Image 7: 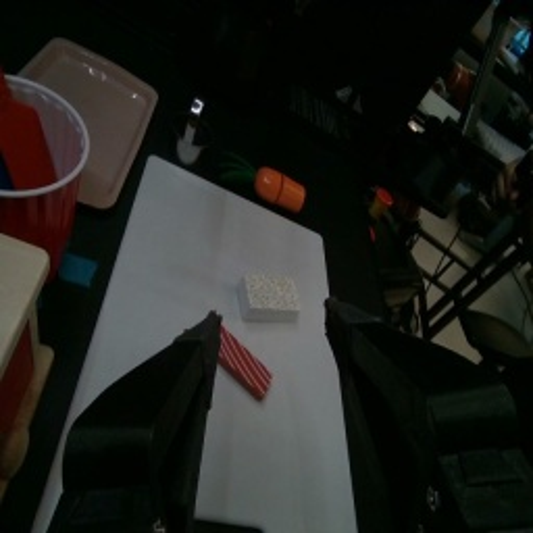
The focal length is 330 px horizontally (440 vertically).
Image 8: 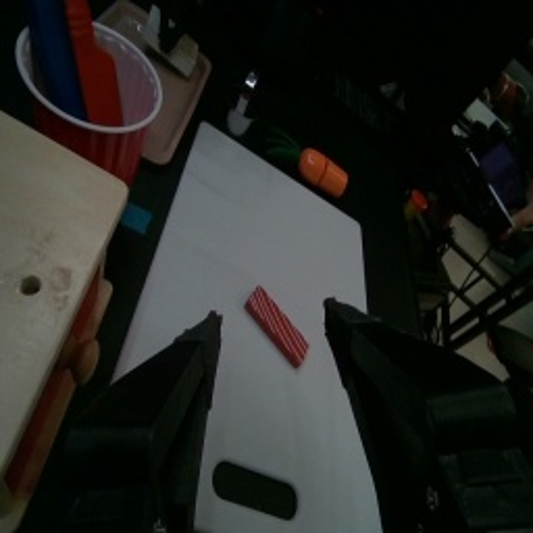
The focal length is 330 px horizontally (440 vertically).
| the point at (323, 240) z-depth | 48.3 centimeters |
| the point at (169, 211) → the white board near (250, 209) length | 11.1 centimeters |
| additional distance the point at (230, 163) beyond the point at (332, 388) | 8.2 centimeters |
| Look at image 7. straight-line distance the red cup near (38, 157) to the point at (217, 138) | 29.2 centimeters |
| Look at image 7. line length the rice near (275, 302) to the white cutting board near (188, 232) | 13.2 centimeters |
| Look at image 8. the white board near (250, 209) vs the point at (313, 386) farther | the white board near (250, 209) |
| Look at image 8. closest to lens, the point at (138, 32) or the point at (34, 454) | the point at (34, 454) |
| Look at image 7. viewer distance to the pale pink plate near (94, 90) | 48.0 centimeters |
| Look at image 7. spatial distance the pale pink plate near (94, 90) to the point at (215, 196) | 21.7 centimeters |
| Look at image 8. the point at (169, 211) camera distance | 37.9 centimeters |
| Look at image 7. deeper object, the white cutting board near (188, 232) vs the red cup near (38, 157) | the white cutting board |
